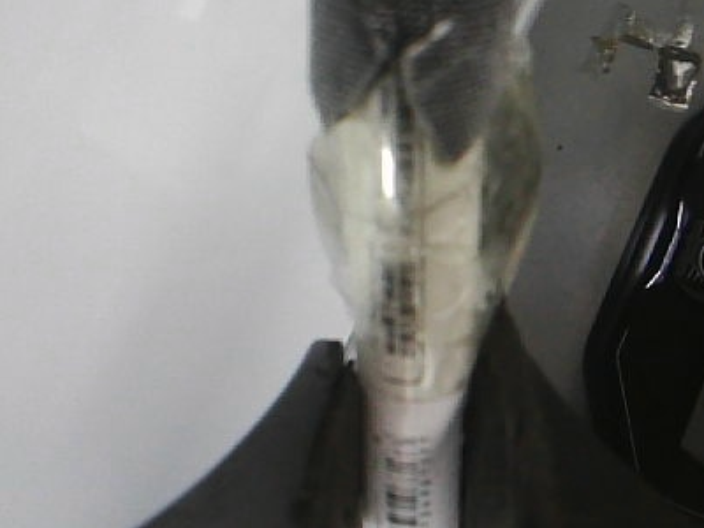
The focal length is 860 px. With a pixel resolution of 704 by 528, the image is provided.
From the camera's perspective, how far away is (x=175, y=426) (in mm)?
341

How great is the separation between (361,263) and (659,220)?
3.080ft

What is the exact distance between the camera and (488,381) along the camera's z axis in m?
0.107

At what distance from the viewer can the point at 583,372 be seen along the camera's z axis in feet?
3.379

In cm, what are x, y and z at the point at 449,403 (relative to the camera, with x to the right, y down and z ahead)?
(1.2, 1.8, 11.0)

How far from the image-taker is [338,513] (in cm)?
9.7

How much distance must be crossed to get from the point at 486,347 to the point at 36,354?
0.211 m

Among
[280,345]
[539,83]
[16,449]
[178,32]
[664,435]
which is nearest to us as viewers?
[178,32]

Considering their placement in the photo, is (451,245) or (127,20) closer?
(451,245)

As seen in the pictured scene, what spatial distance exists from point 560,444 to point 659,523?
0.016 metres

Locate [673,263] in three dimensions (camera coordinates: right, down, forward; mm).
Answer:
(349, 0, 917)

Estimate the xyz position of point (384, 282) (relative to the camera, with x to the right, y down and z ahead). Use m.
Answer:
(0.004, 0.002, 0.100)

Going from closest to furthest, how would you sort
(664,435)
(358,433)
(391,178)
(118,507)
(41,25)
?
(391,178) < (358,433) < (41,25) < (118,507) < (664,435)

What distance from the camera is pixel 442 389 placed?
0.108m

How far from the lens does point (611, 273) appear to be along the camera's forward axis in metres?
1.024

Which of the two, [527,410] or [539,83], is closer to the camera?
[527,410]

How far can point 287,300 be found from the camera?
35.9 centimetres

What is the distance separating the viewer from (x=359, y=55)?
8.2 cm

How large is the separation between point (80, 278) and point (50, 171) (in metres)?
0.039

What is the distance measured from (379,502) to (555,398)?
32 mm

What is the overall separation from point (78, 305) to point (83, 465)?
63mm

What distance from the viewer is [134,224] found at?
0.292 m

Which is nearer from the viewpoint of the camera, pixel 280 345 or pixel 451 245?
pixel 451 245
